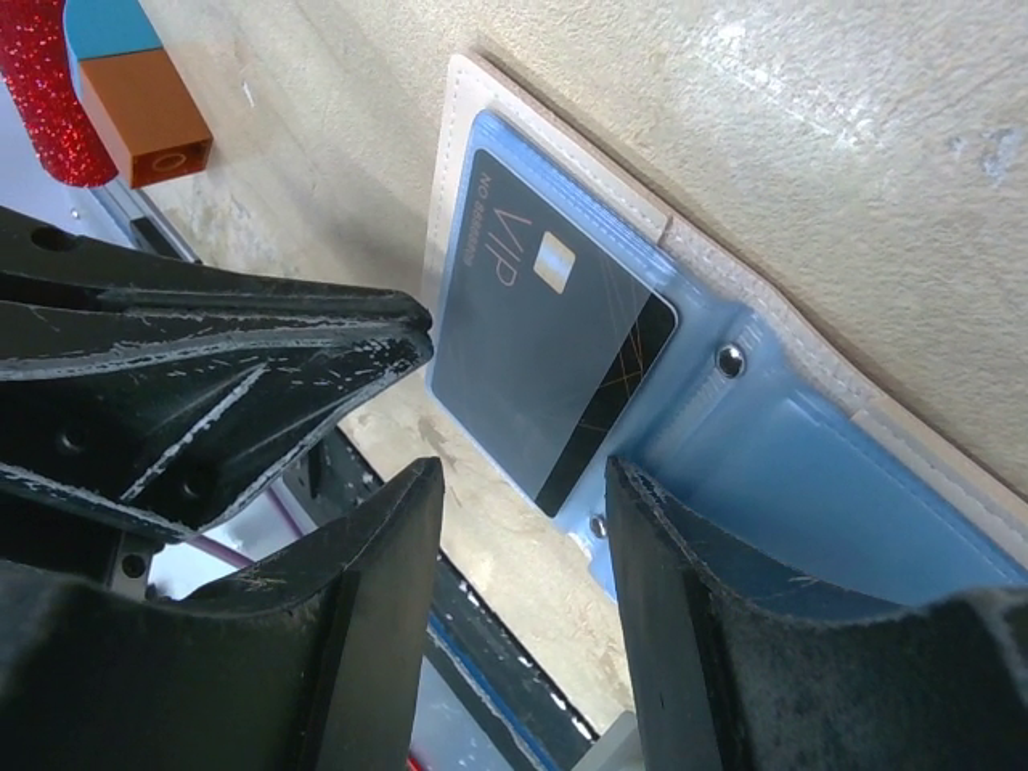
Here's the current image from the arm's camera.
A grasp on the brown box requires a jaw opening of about 3.8 centimetres.
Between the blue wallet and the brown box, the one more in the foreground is the blue wallet.
